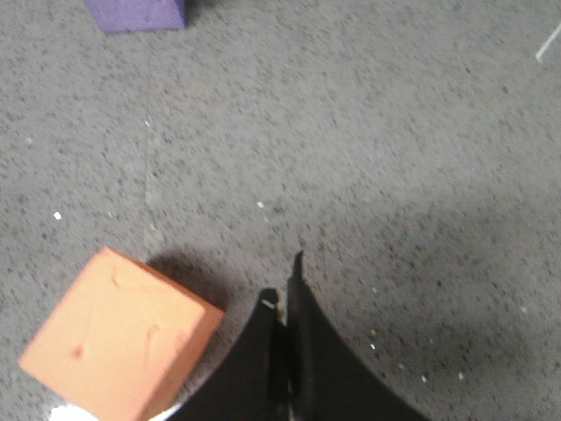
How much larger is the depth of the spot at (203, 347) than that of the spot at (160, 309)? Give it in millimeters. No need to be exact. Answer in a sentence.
That's about 47 millimeters.
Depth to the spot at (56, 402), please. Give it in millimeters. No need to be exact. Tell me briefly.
About 249 millimeters.
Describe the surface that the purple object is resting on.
It is on a flat, grey surface.
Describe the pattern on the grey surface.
small pale speckles
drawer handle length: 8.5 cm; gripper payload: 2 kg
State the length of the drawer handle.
8.5 cm
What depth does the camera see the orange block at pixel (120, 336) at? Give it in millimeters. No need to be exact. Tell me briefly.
Looks like 199 millimeters.
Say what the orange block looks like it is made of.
possibly foam or painted wood
